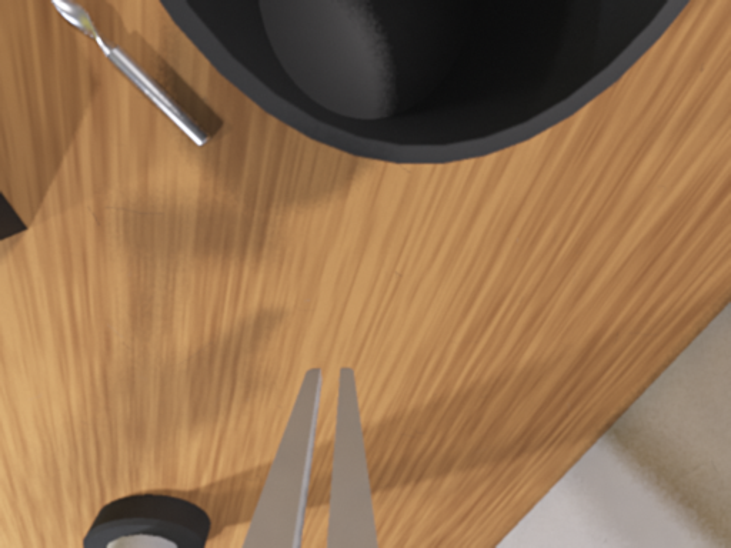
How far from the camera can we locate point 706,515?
204 mm

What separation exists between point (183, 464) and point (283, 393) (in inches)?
4.21

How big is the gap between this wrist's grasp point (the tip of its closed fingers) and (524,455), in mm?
269

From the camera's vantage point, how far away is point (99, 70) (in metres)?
0.127

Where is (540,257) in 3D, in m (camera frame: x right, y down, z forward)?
(0.101, -0.009, 0.186)

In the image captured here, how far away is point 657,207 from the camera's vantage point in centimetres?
17.8

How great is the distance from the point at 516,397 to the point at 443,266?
13.3 cm

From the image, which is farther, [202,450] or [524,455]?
[524,455]

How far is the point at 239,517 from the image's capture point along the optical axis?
28.4cm

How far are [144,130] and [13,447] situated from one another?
0.245 metres

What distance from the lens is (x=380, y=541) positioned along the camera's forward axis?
0.328m

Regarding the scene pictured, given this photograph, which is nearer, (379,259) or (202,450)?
(379,259)

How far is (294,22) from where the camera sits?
122 millimetres

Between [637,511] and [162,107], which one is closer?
[162,107]

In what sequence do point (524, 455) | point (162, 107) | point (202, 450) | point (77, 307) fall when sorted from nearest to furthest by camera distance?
point (162, 107) → point (77, 307) → point (202, 450) → point (524, 455)

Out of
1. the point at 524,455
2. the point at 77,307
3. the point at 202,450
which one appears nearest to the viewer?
the point at 77,307

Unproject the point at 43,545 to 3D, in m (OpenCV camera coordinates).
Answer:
(-0.277, 0.234, 0.278)

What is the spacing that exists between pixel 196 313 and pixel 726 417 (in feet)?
1.095

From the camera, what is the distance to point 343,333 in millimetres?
199

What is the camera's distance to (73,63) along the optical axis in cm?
12.5

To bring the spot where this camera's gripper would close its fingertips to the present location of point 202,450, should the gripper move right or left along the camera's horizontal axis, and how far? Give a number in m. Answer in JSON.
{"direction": "left", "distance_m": 0.111}

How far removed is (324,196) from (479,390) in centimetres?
17.7

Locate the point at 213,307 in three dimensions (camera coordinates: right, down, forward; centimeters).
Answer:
(-8.6, 1.9, 18.2)

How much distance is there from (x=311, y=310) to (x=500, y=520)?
318 millimetres

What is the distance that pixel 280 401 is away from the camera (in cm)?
22.2

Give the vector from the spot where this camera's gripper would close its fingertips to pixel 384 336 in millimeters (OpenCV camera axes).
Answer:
(22, 10, 108)

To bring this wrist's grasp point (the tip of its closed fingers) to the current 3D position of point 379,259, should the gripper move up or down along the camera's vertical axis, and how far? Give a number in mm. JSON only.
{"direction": "up", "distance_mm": 37}
